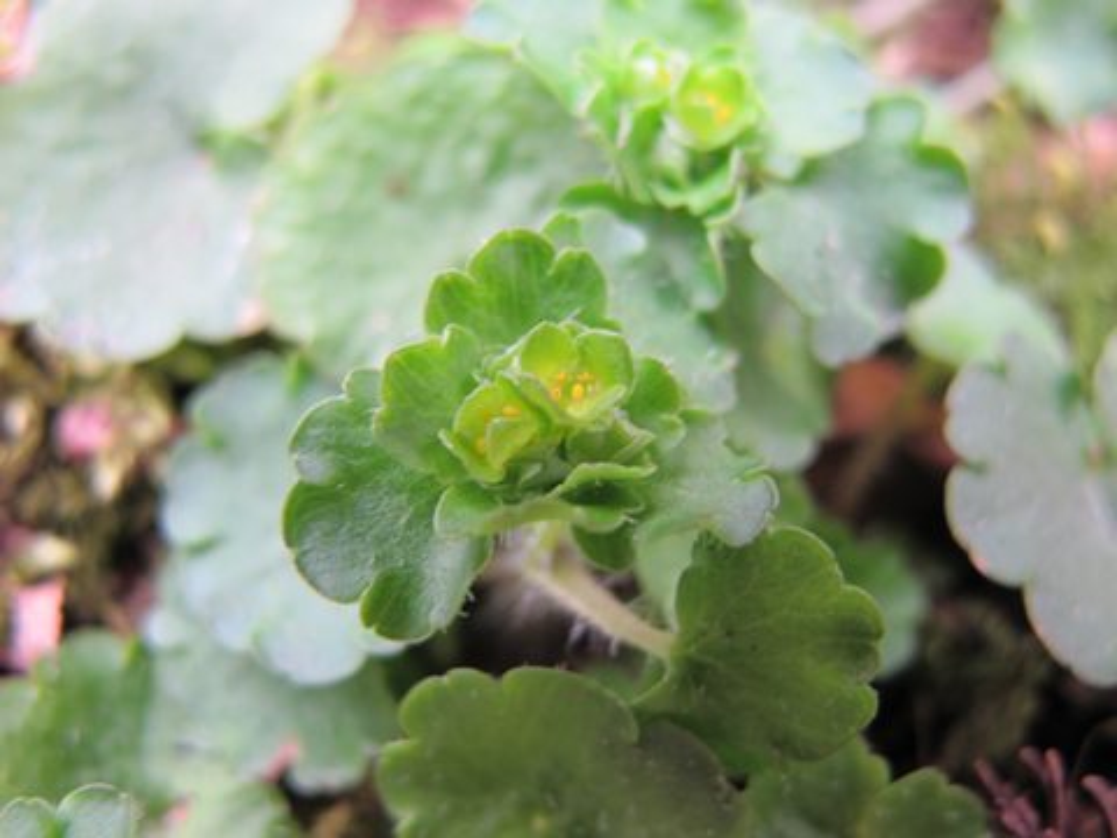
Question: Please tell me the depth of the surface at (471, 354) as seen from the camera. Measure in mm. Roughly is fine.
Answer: 74

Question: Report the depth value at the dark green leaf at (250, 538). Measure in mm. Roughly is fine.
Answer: 90

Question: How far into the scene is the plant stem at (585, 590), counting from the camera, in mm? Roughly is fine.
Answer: 83

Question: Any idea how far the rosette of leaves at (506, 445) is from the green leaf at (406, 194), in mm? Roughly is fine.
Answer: 25

